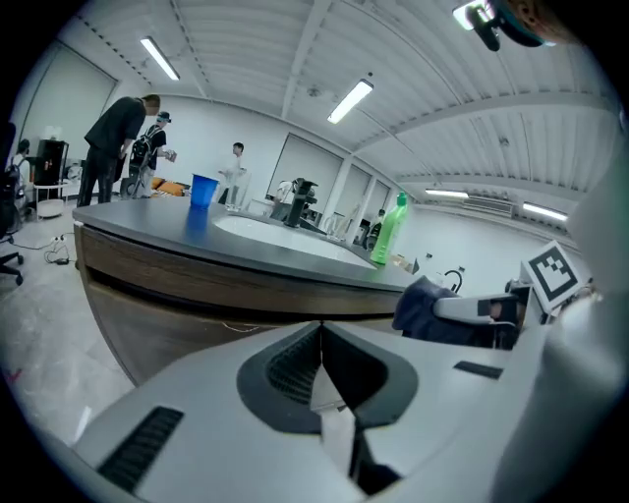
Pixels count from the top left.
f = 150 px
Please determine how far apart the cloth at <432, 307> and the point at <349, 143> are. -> ~4.21 m
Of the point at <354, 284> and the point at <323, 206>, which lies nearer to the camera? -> the point at <354, 284>
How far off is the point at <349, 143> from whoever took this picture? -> ~3.24 m
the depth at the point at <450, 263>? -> ~3.32 m
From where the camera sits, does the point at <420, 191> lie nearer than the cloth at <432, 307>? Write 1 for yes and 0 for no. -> 0
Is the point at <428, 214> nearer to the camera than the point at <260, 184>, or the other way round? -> the point at <260, 184>
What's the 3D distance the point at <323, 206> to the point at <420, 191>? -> ~3.05 m
